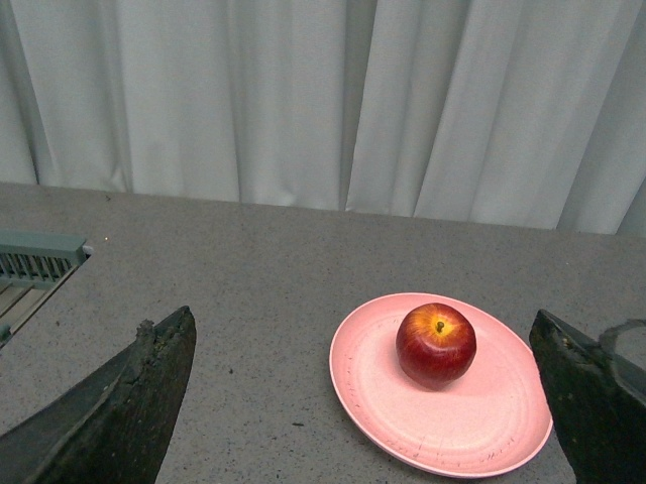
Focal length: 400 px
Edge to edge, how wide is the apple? 77mm
